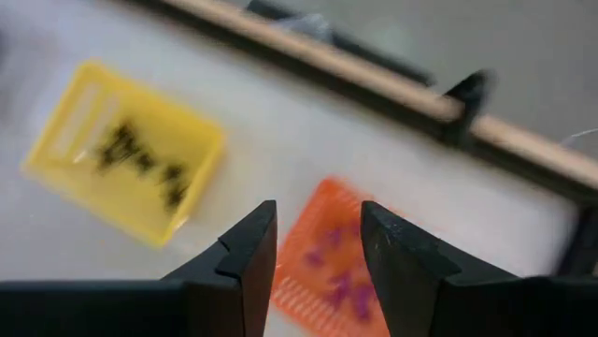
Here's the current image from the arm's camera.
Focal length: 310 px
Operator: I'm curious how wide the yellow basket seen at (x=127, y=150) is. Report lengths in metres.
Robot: About 0.16 metres
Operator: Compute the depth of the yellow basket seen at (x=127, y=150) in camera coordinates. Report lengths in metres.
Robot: About 0.32 metres
